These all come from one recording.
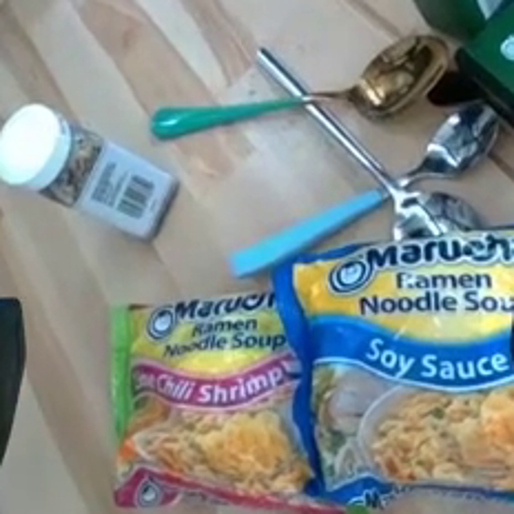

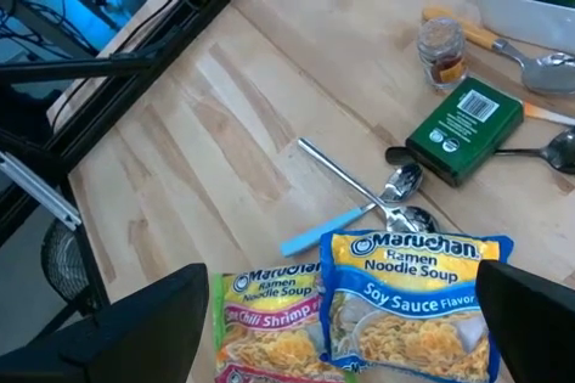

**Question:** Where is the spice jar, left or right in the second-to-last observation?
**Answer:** left

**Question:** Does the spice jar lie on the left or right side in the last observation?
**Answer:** right

